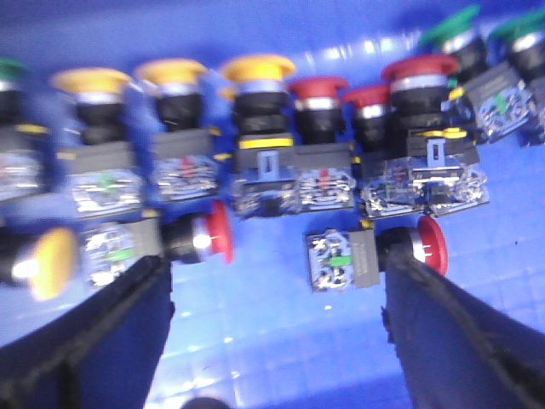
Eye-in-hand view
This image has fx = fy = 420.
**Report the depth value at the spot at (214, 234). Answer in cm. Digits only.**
22.3

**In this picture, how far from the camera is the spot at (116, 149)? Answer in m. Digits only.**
0.213

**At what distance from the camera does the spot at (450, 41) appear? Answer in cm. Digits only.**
24.0

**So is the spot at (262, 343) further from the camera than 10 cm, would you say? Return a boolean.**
true

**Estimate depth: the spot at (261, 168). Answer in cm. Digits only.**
20.5

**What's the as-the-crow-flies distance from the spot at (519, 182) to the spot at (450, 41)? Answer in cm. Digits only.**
9.8

